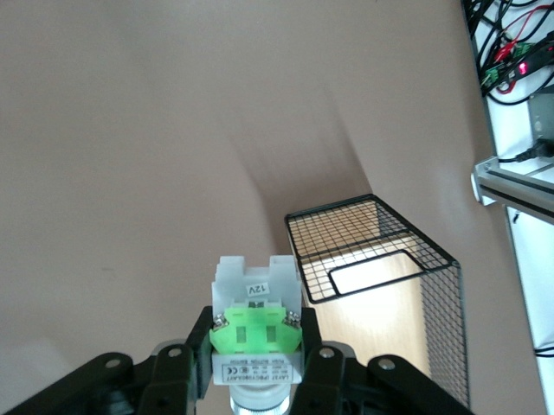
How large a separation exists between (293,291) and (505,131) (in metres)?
0.591

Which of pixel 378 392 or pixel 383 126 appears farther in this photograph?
pixel 383 126

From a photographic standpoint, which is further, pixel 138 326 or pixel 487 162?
pixel 138 326

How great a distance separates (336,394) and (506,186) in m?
0.545

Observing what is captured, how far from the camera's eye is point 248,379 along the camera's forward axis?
0.137 meters

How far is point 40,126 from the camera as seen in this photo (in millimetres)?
494

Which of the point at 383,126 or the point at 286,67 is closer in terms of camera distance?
the point at 286,67

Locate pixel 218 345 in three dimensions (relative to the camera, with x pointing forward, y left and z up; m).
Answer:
(0.135, 0.025, -0.054)

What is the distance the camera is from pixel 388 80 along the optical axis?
515 millimetres

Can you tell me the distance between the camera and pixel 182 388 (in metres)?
0.091

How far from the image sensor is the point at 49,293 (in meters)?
0.581

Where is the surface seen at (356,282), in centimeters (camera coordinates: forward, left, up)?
(38.5, -8.8, -8.2)

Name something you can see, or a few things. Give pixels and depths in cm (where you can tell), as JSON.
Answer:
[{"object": "red button", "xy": [256, 336], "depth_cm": 13.5}, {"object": "wire-sided wooden tray", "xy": [380, 259]}]

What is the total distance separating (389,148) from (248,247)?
0.290 metres

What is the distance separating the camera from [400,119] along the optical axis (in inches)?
21.13

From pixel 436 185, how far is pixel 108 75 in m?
0.549

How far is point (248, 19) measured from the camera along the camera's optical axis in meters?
0.472

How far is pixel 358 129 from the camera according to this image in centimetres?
53.6
